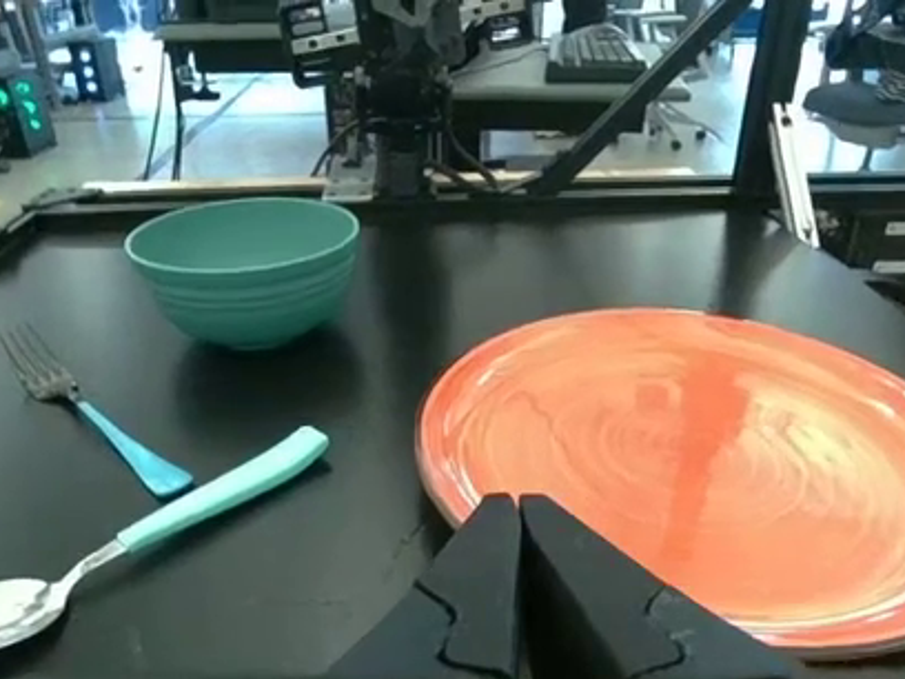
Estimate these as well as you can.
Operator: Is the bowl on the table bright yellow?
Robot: No, it's green.
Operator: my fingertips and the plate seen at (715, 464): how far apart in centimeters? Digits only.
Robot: 27.1
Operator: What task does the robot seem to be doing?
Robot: It seems to be handling or arranging tableware on a black table.
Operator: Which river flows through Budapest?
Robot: The Danube.
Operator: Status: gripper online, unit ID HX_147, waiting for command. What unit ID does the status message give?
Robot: HX_147
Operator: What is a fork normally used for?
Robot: Picking up and eating food.
